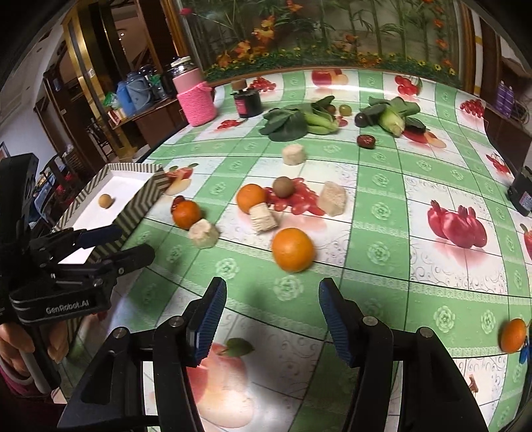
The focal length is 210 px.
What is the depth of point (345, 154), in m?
0.248
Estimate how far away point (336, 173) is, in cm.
22.6
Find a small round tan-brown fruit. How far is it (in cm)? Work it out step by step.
Pixel: (283, 186)
Edge pixels: (278, 177), (288, 197)
Apparent size = sqrt((288 - 278)**2 + (197 - 177)**2) = 22 px
Physical size ~ 2.3 cm
Depth = focal length * physical size / apparent size = 210 * 2.3 / 22 = 22.0 cm
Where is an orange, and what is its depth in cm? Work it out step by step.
Pixel: (292, 248)
Edge pixels: (282, 229), (302, 270)
Apparent size = sqrt((302 - 282)**2 + (270 - 229)**2) = 46 px
Physical size ~ 3.4 cm
Depth = focal length * physical size / apparent size = 210 * 3.4 / 46 = 15.5 cm
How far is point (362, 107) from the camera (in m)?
0.352
